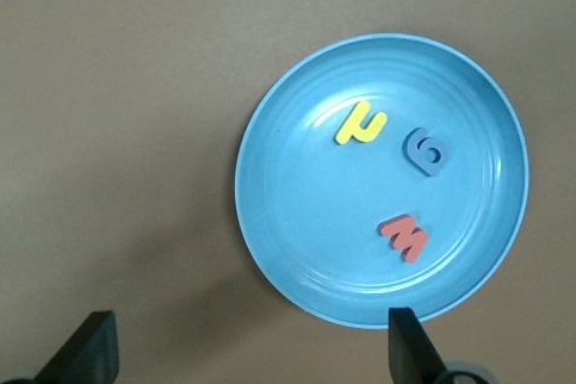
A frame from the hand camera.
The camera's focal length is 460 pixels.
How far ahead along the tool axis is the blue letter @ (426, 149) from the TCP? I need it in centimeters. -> Roughly 16 centimeters
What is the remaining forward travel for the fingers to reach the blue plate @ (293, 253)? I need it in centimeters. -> Roughly 15 centimeters
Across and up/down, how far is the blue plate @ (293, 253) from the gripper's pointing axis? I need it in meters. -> 0.02 meters to the right / 0.03 meters down
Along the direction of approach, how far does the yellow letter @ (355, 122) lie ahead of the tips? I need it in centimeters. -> Roughly 15 centimeters
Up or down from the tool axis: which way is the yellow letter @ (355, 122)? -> Up
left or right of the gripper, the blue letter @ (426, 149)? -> Right
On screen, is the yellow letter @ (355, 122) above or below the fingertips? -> Above
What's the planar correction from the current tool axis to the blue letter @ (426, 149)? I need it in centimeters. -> 11 centimeters to the right / 4 centimeters up
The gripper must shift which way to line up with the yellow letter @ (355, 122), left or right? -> Right
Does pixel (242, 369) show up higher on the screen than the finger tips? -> No
